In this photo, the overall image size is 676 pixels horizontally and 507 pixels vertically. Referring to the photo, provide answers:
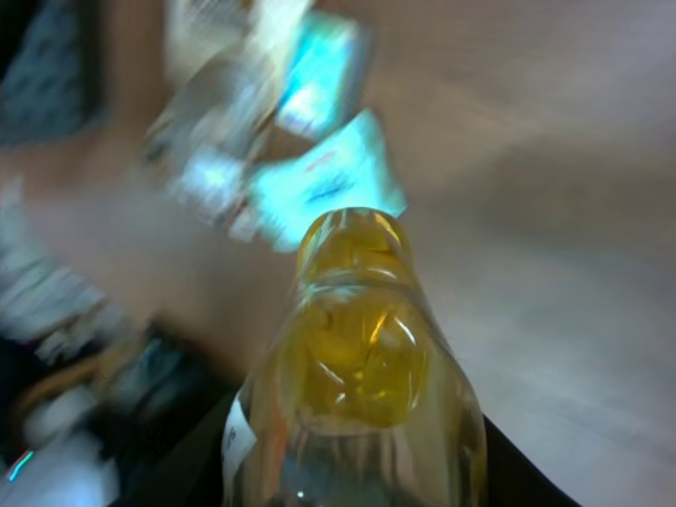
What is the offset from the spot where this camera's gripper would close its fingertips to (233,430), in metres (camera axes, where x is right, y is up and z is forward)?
(-0.023, 0.003, -0.014)

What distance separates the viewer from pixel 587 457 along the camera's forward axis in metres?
0.313

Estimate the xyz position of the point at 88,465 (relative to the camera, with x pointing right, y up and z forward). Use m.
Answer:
(-0.217, -0.184, 0.406)

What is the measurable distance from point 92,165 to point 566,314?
0.599 meters

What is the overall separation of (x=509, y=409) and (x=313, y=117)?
0.268 m

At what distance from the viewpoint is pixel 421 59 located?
0.312m

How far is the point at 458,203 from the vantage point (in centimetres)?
32.4

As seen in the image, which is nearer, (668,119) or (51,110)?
(668,119)

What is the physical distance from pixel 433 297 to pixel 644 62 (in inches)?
8.05

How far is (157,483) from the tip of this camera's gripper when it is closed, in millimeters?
43

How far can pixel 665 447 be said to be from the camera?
28.0cm

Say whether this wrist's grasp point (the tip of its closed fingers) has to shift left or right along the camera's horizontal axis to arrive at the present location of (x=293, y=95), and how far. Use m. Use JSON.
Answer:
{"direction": "left", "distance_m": 0.038}

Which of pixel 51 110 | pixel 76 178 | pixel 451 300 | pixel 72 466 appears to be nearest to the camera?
pixel 451 300

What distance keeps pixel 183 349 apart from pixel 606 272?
1.573ft

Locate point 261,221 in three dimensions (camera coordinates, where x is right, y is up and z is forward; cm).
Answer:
(-7.2, 3.0, 43.9)

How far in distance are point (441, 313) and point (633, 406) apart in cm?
14.1

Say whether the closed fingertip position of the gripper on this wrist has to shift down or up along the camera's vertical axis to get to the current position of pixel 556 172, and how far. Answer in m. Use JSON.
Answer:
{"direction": "up", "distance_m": 0.085}

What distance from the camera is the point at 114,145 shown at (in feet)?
1.884

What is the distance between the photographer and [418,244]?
352 mm

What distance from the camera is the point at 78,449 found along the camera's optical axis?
412mm

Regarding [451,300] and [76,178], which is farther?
[76,178]

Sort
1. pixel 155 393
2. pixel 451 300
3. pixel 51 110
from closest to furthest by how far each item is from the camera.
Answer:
pixel 451 300 → pixel 51 110 → pixel 155 393

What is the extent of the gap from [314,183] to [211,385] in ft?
0.977

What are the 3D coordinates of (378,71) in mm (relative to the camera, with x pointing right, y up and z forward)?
(30, 135, 334)

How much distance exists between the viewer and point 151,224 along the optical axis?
0.572 meters

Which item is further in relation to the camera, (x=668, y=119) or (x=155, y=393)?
(x=155, y=393)

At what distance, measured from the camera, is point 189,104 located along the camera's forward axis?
0.413m
